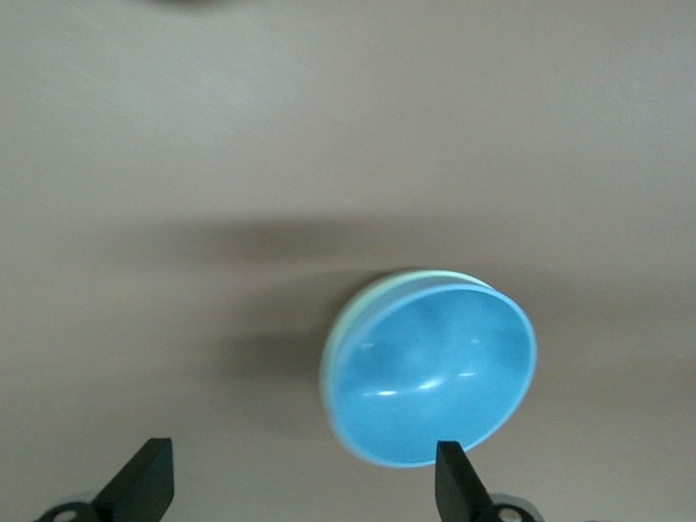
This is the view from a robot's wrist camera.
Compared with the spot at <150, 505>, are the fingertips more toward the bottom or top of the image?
top
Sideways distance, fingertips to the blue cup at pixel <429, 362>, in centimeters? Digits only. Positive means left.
-8.1
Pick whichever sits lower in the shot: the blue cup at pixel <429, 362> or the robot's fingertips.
the robot's fingertips
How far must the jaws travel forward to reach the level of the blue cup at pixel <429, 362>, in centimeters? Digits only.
17.0
